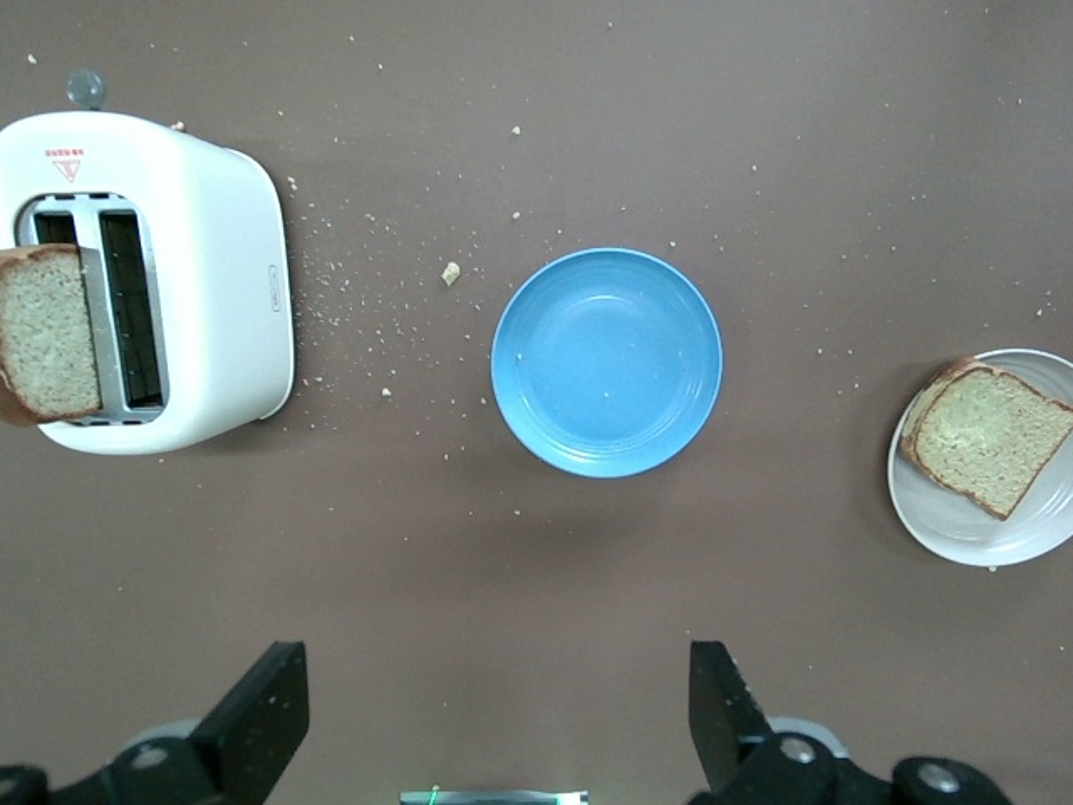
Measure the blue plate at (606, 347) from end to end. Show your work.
Physical span ~ 19.8 cm
Endpoints: (525, 444), (688, 281)
Apparent span = sqrt((688 - 525)**2 + (444 - 281)**2) = 231 px
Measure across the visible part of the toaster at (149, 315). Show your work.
Physical span ~ 21.4 cm
Endpoints: (130, 117), (162, 451)
Apparent span = sqrt((162 - 130)**2 + (451 - 117)**2) = 336 px
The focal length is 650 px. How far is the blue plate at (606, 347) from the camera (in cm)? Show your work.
Distance from the camera = focal length * physical span / apparent span = 650 * 19.8 / 231 = 55.7 cm
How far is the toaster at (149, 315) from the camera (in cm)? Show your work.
Distance from the camera = focal length * physical span / apparent span = 650 * 21.4 / 336 = 41.4 cm
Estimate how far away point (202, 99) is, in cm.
54.6
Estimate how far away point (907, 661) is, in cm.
62.7
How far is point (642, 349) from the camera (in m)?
0.571
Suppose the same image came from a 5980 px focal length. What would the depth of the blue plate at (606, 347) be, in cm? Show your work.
Distance from the camera = focal length * physical span / apparent span = 5980 * 19.8 / 231 = 512.6 cm
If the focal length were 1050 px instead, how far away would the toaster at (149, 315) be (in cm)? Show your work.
Distance from the camera = focal length * physical span / apparent span = 1050 * 21.4 / 336 = 66.9 cm
